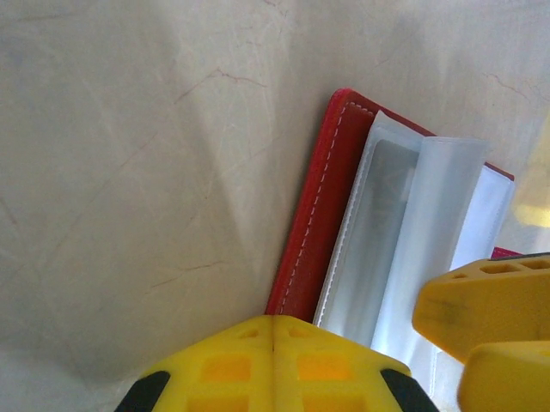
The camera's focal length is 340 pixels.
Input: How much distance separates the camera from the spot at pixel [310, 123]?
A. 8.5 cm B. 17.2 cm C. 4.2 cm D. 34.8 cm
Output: A.
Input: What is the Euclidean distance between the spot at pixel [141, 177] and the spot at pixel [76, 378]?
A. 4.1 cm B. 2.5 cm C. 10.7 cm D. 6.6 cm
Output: A.
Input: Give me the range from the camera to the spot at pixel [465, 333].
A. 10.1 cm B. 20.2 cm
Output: A.
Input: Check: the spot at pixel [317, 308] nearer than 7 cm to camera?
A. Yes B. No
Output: B.
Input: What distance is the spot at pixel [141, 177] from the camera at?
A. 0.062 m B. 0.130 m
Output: A.
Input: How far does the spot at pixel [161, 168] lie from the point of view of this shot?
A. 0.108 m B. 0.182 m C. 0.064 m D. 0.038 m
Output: C.
